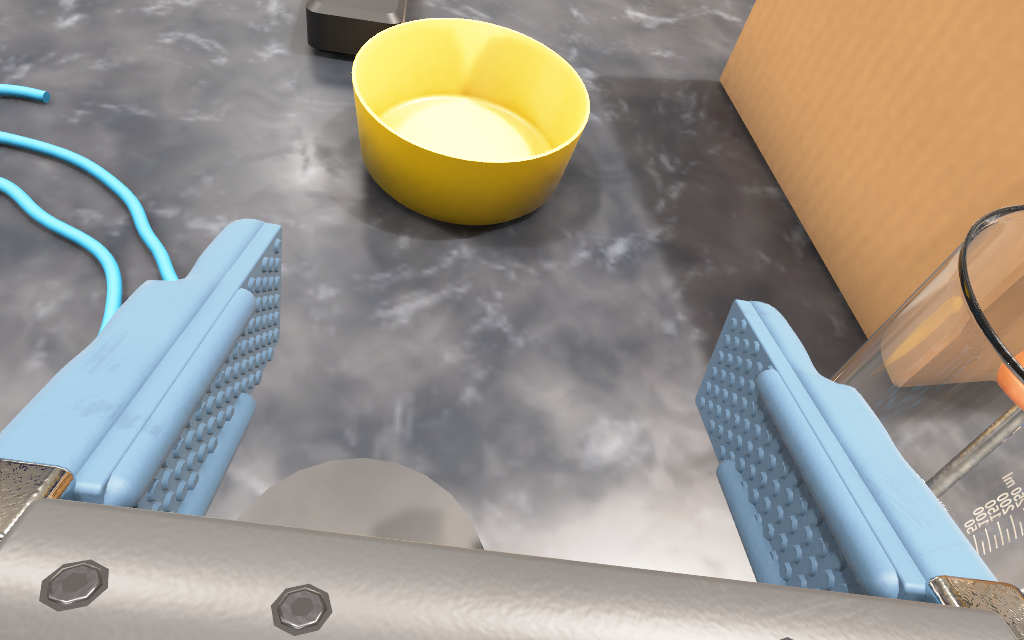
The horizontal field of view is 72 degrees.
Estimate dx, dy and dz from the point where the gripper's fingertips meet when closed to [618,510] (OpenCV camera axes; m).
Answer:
(0.045, 0.078, 0.134)

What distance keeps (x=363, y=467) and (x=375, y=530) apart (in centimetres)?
2.1

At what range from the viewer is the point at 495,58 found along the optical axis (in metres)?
0.417

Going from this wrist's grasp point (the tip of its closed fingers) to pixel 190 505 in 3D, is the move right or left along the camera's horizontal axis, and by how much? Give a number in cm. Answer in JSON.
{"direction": "left", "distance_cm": 4.6}

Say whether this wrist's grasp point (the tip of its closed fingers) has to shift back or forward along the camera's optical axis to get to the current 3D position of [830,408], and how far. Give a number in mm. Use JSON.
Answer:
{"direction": "back", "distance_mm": 36}

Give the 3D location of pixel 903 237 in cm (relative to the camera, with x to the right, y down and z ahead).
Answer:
(19.2, -4.0, 34.6)

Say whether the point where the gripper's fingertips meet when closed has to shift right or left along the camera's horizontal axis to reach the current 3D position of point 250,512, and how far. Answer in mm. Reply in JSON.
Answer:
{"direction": "left", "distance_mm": 77}

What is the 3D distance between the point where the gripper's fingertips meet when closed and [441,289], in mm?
192

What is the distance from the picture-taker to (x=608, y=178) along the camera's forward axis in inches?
16.45

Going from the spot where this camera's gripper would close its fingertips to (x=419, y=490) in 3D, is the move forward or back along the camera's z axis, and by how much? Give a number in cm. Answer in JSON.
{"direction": "forward", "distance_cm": 7.1}

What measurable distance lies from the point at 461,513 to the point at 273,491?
0.191 ft

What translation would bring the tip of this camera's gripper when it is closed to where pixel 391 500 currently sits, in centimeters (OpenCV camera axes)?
(-3.6, 5.7, 6.7)

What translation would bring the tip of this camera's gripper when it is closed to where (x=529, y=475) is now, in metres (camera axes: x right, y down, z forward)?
(0.009, 0.064, 0.137)

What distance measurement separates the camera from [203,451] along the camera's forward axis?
110 millimetres

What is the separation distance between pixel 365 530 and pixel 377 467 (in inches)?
0.83

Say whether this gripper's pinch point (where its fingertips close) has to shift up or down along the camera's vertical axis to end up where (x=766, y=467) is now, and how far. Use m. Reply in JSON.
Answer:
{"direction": "down", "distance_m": 0.026}

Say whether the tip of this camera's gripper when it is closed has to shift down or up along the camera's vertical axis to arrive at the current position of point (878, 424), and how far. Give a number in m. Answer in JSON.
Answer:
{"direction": "down", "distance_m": 0.018}

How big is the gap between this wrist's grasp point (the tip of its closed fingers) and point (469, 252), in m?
0.211

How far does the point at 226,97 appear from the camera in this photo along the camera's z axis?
0.400 metres

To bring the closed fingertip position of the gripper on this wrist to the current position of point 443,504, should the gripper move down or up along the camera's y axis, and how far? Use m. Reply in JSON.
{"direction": "down", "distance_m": 0.059}
